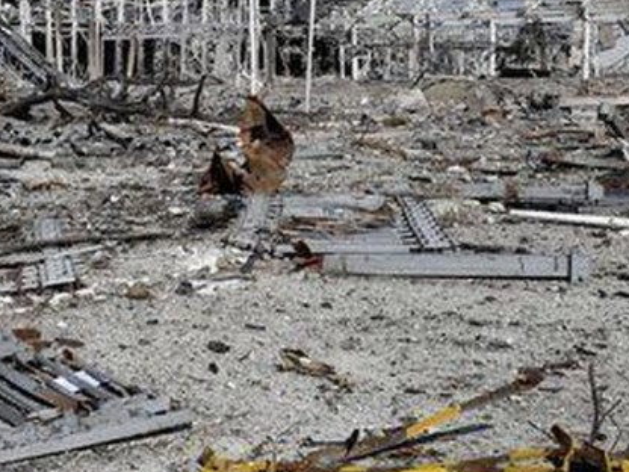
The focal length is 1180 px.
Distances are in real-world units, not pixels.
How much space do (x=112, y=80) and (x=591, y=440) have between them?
67.1 ft

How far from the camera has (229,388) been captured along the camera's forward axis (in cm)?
599

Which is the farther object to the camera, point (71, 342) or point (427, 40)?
point (427, 40)

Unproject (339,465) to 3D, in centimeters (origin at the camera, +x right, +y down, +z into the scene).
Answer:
(10, 93, 480)

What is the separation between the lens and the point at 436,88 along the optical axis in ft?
91.9

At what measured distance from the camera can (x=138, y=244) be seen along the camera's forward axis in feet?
31.0

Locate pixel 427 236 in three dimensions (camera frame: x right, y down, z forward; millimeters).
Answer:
(898, 5, 9509)

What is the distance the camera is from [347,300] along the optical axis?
7.92m

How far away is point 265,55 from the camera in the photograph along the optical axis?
37.0 meters

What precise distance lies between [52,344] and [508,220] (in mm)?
5553

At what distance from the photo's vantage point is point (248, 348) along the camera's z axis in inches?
265

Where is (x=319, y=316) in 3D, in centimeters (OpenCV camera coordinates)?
(3, 51, 749)

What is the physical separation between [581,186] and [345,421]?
7.00m

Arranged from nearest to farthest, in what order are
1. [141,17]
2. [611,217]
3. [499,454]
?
[499,454] → [611,217] → [141,17]

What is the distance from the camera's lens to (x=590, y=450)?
4.77 m

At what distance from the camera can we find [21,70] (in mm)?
25376

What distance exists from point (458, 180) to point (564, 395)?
313 inches

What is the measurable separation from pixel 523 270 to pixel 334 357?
7.69 ft

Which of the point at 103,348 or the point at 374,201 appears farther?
the point at 374,201

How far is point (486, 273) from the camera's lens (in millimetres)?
8480

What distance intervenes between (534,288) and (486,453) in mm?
3329

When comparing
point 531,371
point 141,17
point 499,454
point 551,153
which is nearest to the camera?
point 499,454

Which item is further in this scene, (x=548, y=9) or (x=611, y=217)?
(x=548, y=9)
